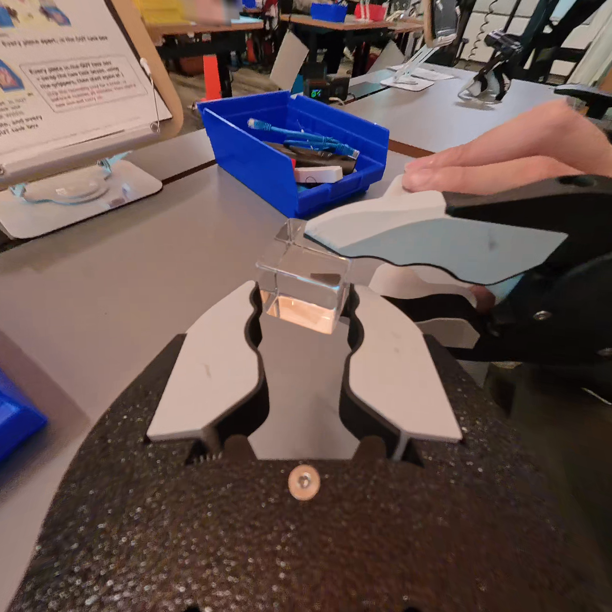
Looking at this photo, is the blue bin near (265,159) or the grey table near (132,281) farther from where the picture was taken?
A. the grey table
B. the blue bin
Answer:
B
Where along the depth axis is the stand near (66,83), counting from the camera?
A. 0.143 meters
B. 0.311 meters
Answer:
B
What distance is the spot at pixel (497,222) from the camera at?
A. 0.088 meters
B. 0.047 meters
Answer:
A
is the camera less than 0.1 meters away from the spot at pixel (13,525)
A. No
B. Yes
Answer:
A
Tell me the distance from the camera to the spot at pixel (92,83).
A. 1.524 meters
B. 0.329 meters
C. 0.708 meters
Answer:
B
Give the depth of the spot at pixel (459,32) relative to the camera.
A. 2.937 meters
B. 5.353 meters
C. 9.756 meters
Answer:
A
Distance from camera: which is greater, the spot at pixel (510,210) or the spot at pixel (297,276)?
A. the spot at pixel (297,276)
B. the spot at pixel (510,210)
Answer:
A
